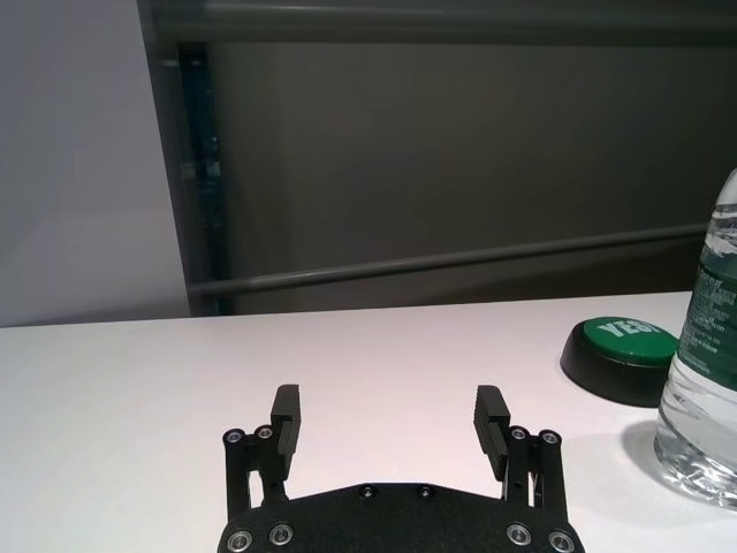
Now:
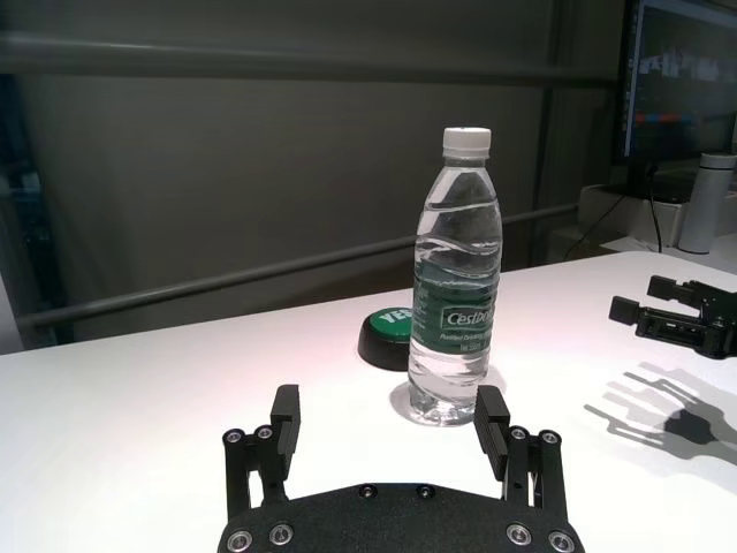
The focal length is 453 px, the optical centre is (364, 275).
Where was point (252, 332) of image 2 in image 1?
[419, 325]
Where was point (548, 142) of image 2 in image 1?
out of view
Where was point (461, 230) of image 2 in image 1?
out of view
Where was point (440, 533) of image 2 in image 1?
on the gripper
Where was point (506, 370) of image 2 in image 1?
out of view
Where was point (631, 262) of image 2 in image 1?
out of view
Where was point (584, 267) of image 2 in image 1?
out of view
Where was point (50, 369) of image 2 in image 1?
[208, 337]
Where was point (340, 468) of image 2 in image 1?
hidden
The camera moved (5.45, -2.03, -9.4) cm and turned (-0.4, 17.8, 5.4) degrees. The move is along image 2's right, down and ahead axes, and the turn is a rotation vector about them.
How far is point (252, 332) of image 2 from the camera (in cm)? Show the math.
Same point in image 1: (419, 325)
Lens distortion: small
Corrected for the turn = (419, 325) rotated by (0.4, -17.8, -5.4) degrees = (282, 324)
Disparity in x = 282 - 252 = 30 px
Pixels from centre = 282 - 364 = -82 px
Depth = (focal length · move right - pixels from centre · move ahead) / disparity = (453 · 5.45 - (-82) · (-9.4)) / 30 = (2468.85 - 770.8) / 30 = 1698.05 / 30 = 56.6 cm
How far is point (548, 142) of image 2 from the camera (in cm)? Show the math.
Same point in image 1: out of view, so can't triangulate
Estimated depth ≈ 122.9 cm
